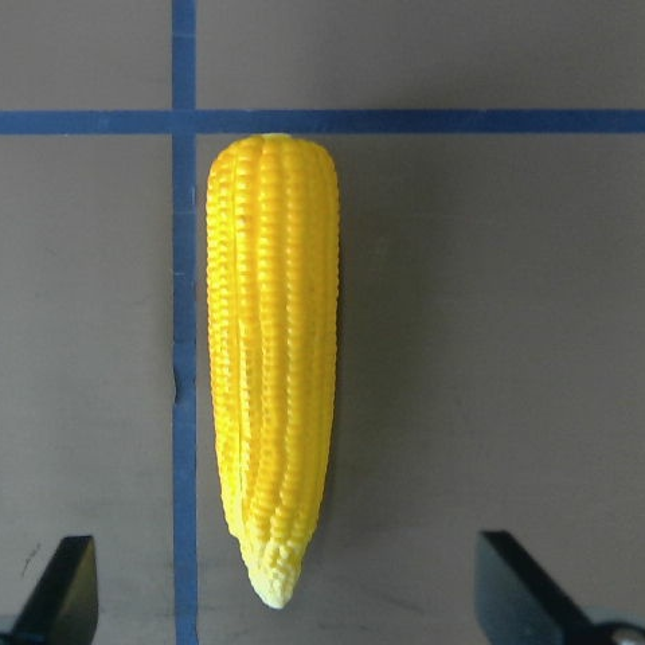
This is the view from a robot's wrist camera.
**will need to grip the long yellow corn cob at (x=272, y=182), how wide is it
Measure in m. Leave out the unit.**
0.047

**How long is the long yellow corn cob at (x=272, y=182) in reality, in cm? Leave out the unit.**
18.6

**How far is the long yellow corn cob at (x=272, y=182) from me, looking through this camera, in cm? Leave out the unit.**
22.2

